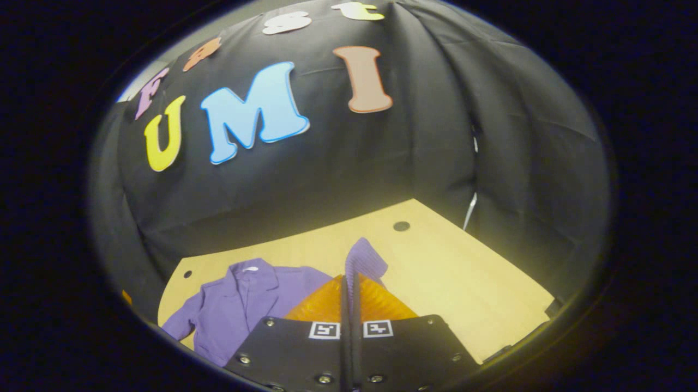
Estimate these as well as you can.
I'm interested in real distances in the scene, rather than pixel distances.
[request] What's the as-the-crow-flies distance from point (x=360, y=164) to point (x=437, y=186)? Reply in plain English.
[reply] A string stretched from point (x=360, y=164) to point (x=437, y=186) would measure 30.9 centimeters.
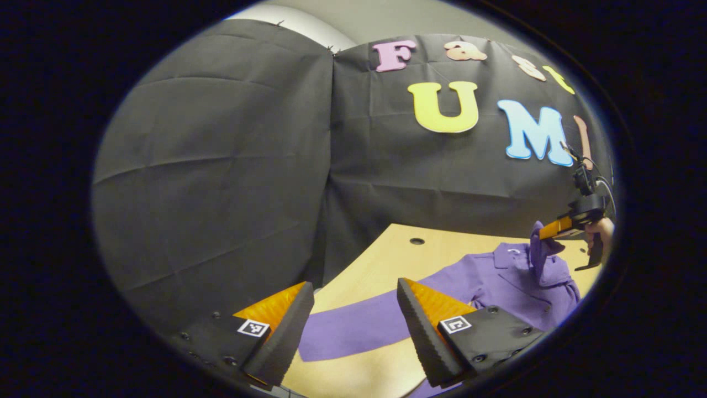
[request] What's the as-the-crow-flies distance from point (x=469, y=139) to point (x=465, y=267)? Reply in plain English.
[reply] A string stretched from point (x=469, y=139) to point (x=465, y=267) would measure 62.4 centimeters.
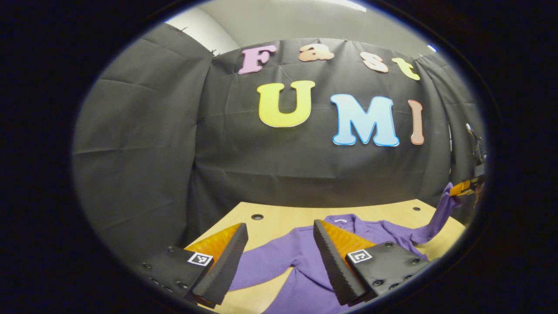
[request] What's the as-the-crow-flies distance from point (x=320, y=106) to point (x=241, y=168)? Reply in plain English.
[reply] A string stretched from point (x=320, y=106) to point (x=241, y=168) would measure 63.3 centimeters.
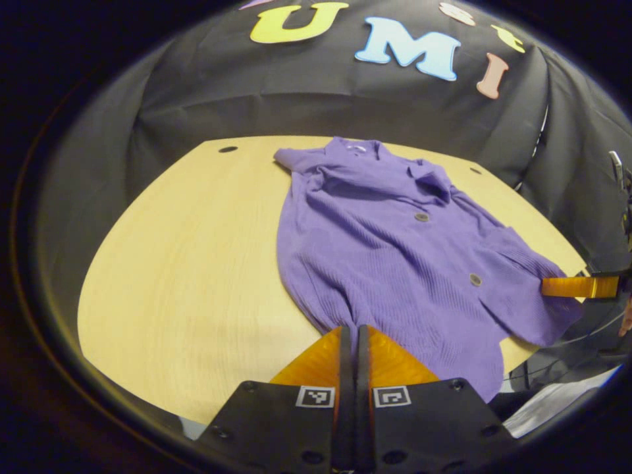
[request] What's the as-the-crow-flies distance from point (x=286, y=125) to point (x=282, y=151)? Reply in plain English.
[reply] A string stretched from point (x=286, y=125) to point (x=282, y=151) would measure 33.9 centimeters.
